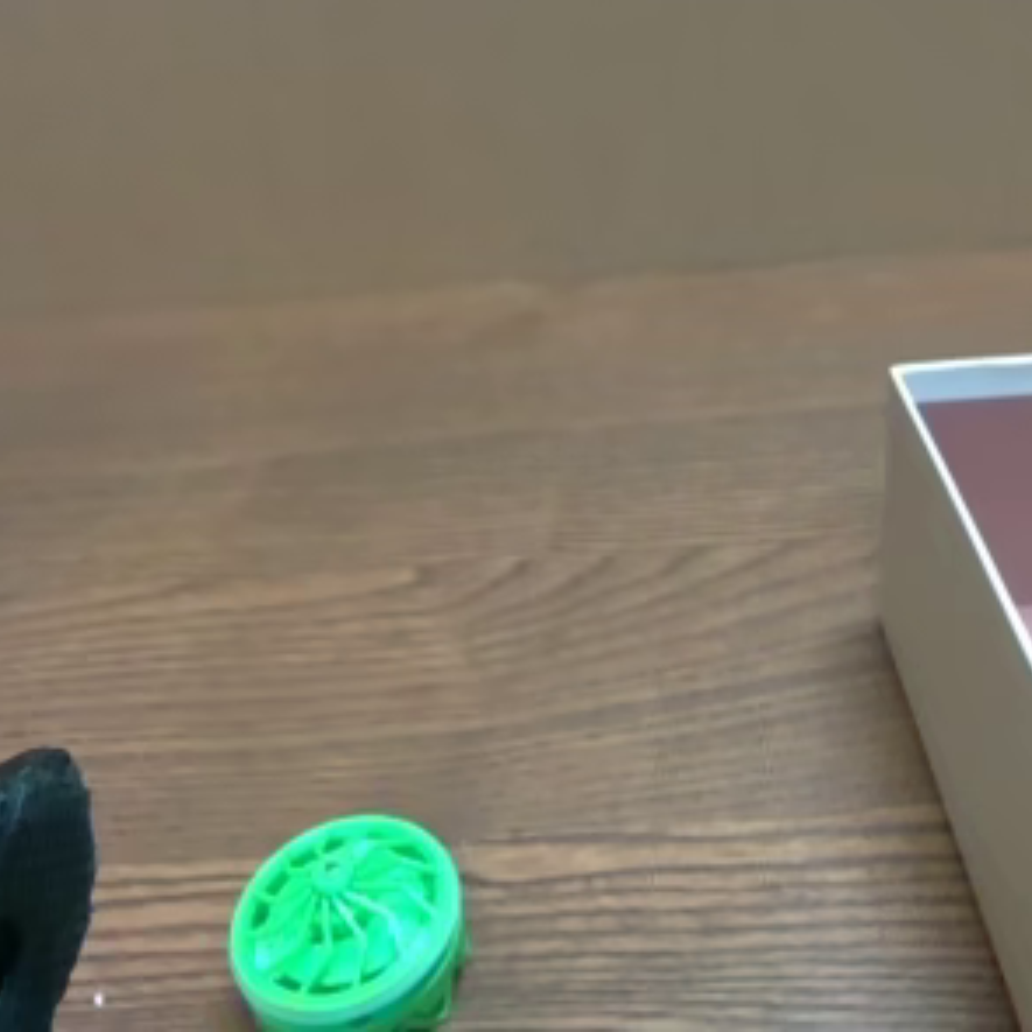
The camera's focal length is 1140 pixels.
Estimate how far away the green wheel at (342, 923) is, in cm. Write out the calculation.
Physical size ≈ 5.3 cm
Endpoints: (232, 923), (463, 923)
Size in pixels = 463 − 232 = 231 px
Distance = focal length × physical size / size in pixels = 1140 × 5.3 / 231 = 26.2 cm
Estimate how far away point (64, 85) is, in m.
0.55
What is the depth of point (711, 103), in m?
0.57
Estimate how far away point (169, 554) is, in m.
0.42
